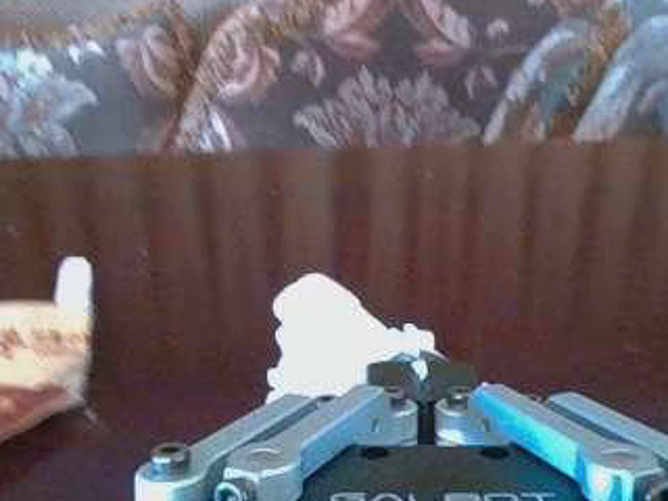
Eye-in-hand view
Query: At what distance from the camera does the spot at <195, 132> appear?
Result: 1.40 m
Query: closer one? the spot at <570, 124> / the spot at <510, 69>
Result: the spot at <570, 124>
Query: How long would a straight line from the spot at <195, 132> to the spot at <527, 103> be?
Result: 0.58 m
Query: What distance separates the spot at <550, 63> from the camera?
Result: 1.09 m
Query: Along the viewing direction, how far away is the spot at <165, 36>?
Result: 1.42 m
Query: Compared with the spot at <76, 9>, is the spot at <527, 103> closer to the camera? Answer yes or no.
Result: yes
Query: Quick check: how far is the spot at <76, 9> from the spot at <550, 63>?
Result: 0.90 m
